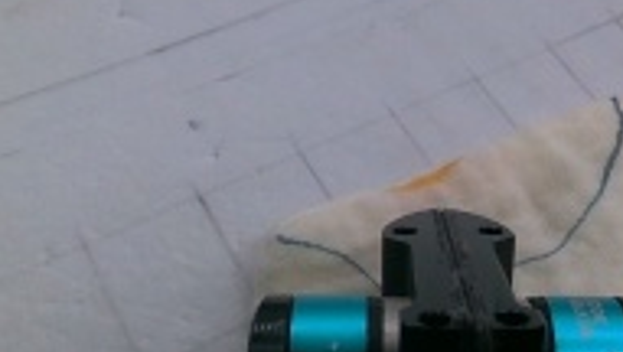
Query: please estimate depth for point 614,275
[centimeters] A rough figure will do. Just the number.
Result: 12
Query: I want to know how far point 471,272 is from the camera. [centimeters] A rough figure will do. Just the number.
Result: 8
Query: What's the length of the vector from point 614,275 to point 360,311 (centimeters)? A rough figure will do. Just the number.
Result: 6
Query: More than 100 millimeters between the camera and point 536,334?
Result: No
